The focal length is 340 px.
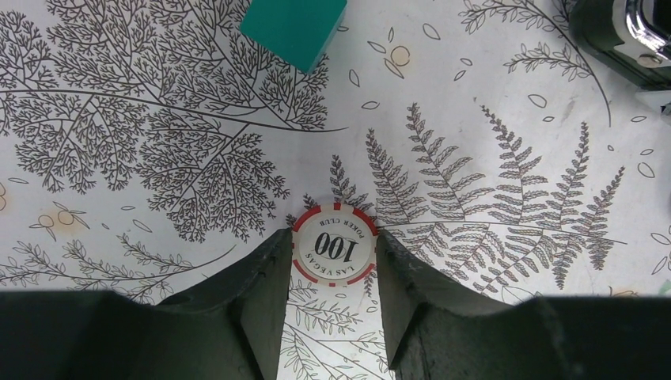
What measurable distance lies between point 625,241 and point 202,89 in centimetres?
19.8

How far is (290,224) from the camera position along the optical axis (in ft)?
0.494

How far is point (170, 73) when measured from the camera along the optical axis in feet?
0.431

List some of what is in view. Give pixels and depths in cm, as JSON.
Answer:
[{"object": "teal block", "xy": [295, 27], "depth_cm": 10.4}]

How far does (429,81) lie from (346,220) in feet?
0.218

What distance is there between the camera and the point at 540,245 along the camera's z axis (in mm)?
155

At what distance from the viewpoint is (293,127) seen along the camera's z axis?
13.8cm

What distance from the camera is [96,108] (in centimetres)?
13.5

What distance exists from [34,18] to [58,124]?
0.039 m

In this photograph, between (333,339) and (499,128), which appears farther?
(333,339)

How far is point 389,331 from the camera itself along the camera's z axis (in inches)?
4.26

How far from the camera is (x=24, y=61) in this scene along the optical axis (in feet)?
0.425

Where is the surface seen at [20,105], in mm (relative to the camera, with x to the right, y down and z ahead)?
(-126, -35, 134)

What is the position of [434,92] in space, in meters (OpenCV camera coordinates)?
(0.038, -0.040, 0.135)

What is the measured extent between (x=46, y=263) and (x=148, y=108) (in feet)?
0.296

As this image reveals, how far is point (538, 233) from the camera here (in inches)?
6.04

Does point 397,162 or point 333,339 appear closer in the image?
point 397,162

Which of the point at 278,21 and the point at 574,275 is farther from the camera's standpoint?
the point at 574,275
